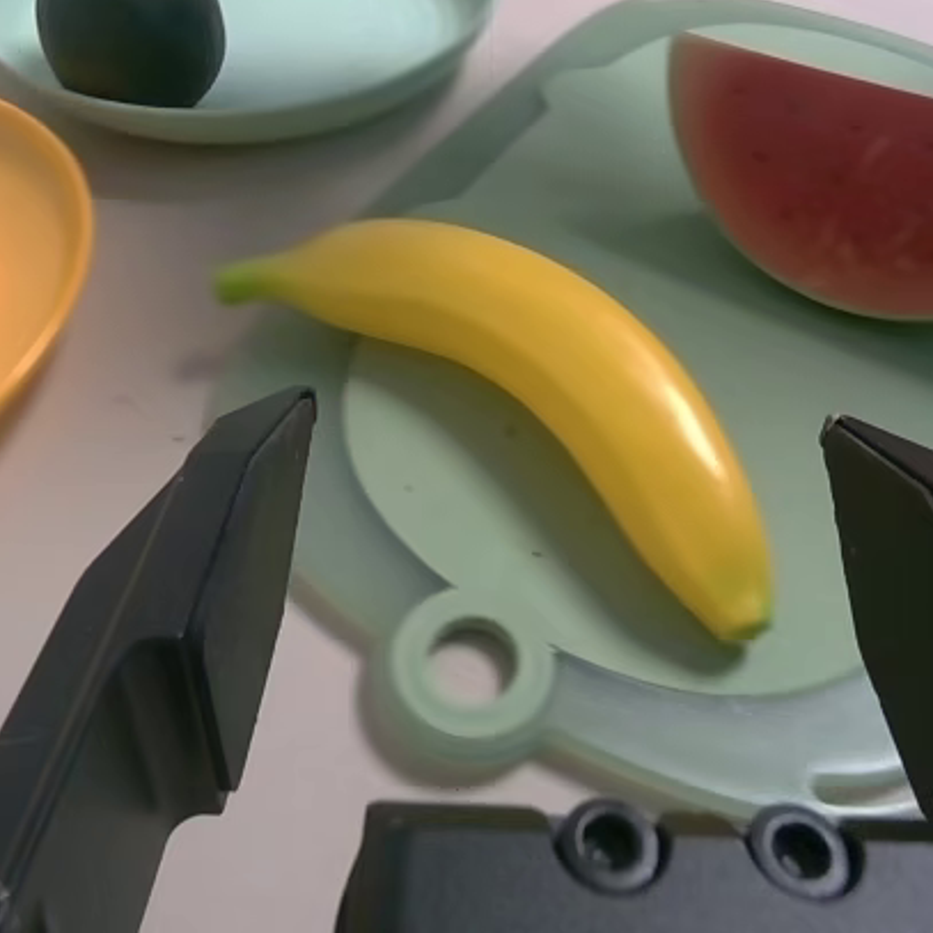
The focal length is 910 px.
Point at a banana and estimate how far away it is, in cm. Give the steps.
Location: (519, 349)
Opposite edges: (324, 234), (764, 536)
Size in the image = sqrt((764 - 324)**2 + (536 - 234)**2) = 534 px
Real size ~ 13.3 cm
Depth = focal length * real size / size in the image = 910 * 13.3 / 534 = 22.7 cm
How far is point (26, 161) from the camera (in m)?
0.278
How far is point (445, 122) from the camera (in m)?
0.328
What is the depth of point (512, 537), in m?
0.211
